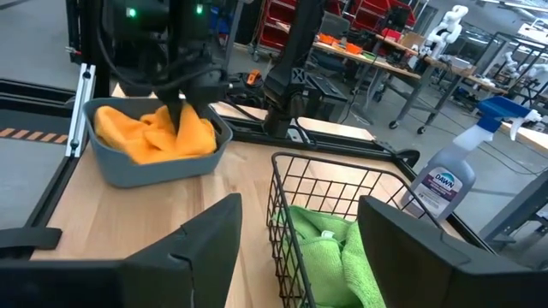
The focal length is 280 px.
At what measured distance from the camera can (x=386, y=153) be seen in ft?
2.490

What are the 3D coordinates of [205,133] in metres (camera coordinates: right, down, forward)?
(-0.111, -0.034, 0.434)

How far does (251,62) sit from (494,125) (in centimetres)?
361.1

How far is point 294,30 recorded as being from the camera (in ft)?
1.715

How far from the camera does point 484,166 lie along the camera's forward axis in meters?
3.392

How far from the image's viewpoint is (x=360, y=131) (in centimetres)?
85.7

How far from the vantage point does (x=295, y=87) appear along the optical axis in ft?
1.882

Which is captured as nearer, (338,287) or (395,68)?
(338,287)

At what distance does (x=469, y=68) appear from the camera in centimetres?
331.3

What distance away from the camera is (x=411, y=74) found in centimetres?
318.9

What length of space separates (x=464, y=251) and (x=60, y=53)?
2957 millimetres

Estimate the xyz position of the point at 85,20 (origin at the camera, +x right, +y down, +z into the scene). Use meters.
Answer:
(-0.281, -0.199, 0.402)

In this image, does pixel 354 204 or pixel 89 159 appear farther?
pixel 354 204

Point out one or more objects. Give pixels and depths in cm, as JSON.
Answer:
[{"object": "tub", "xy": [146, 167], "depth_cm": 38.4}]

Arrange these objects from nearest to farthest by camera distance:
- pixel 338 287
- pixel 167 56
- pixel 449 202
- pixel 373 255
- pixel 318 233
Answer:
pixel 373 255 → pixel 338 287 → pixel 318 233 → pixel 167 56 → pixel 449 202

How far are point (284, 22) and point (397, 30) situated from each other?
1713 millimetres

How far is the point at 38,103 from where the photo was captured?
0.459m

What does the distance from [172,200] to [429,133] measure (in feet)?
13.367
